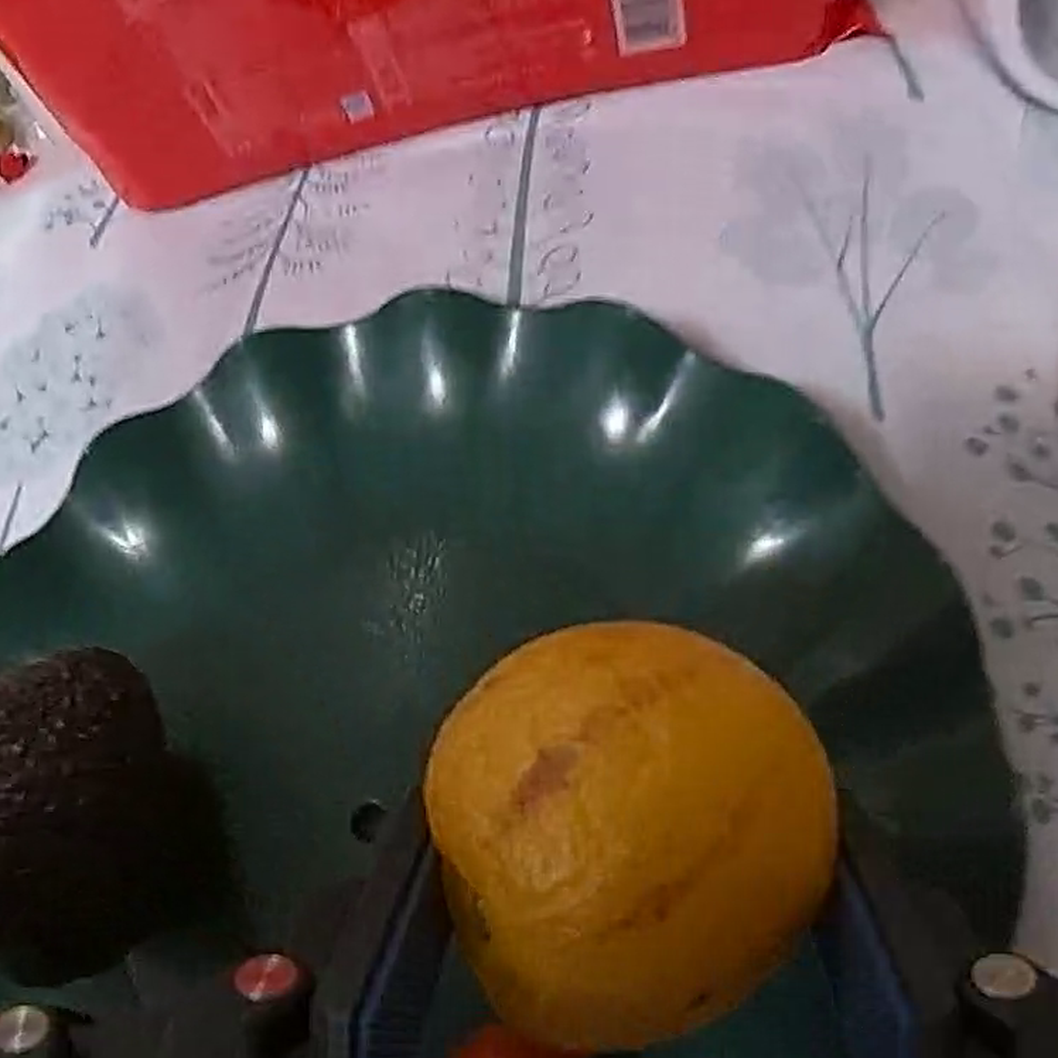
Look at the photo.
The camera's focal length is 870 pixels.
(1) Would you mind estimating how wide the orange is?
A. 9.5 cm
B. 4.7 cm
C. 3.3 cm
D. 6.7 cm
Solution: B
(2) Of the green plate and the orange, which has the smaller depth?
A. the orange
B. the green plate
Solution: A
